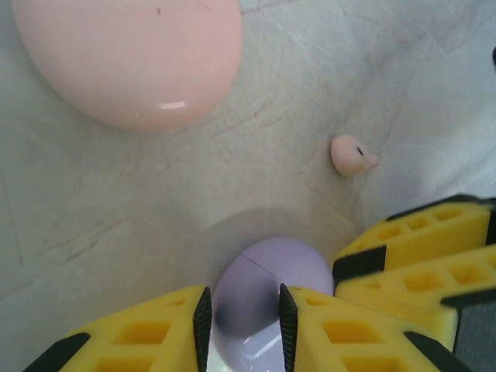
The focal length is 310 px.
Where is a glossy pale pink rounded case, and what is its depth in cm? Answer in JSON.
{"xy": [143, 65], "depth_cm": 6.5}
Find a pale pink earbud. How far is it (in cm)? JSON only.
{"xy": [352, 158], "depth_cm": 12.1}
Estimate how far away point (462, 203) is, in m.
0.127
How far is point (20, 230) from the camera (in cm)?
7.2
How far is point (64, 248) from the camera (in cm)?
7.7
